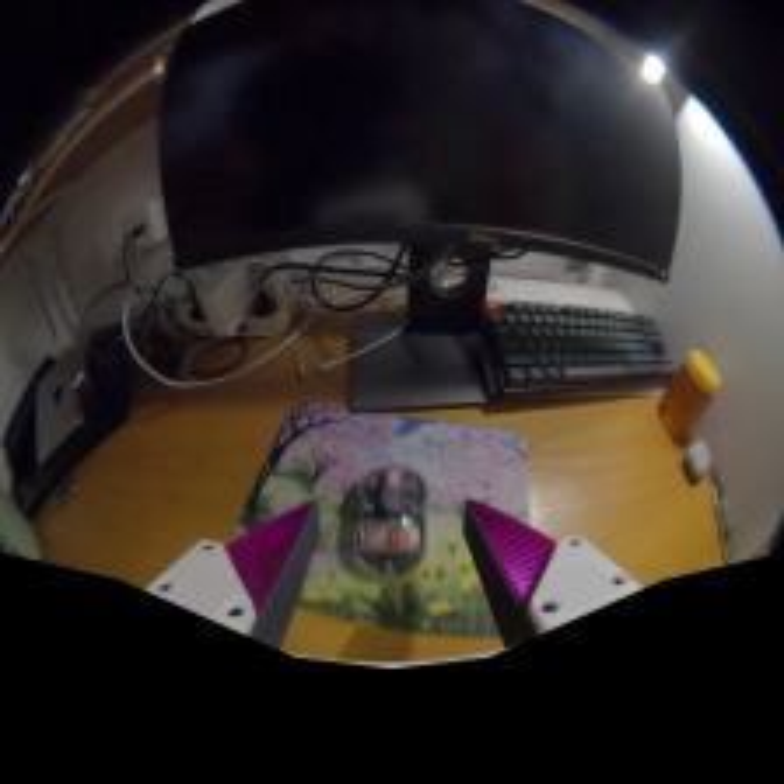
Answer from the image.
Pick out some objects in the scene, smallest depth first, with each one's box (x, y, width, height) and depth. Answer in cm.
1. small white object: [528, 536, 112, 98], 7.0 cm
2. small white object: [147, 539, 109, 95], 7.1 cm
3. black computer mouse: [354, 466, 73, 108], 21.4 cm
4. floral mouse pad: [234, 402, 294, 235], 23.2 cm
5. black keyboard: [486, 301, 190, 91], 33.0 cm
6. small white object: [196, 262, 52, 74], 35.5 cm

